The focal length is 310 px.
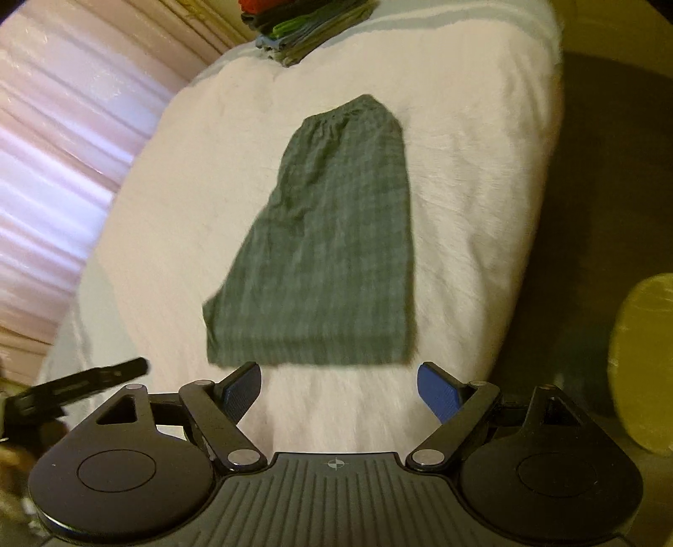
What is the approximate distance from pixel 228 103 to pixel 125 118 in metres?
1.389

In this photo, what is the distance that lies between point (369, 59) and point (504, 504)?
1.968 ft

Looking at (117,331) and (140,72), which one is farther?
(140,72)

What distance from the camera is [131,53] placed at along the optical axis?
3.816ft

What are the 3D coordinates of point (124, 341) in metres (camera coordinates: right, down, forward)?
(-0.404, 0.098, 0.519)

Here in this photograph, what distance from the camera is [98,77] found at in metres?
1.127

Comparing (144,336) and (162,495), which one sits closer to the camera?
(162,495)

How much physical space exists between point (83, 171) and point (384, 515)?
2047 millimetres

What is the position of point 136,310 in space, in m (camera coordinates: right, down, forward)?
(-0.373, 0.037, 0.524)

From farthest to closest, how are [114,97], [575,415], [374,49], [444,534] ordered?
[114,97] → [374,49] → [575,415] → [444,534]

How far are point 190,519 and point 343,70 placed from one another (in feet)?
2.003

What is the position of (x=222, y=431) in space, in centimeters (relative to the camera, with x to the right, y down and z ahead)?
(-2.6, 3.3, 6.7)

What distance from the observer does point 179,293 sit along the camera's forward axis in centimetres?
46.4

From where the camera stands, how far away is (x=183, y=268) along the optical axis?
0.481 m

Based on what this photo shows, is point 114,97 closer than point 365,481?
No

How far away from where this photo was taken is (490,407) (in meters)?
0.076

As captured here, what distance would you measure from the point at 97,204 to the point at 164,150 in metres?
1.219

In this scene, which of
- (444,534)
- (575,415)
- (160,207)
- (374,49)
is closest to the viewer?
(444,534)

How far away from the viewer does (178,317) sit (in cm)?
44.9

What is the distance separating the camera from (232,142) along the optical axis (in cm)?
54.8

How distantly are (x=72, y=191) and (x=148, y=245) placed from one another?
55.65 inches

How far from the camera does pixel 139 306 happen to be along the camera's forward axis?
52.0 cm

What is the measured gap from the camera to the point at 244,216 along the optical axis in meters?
0.442
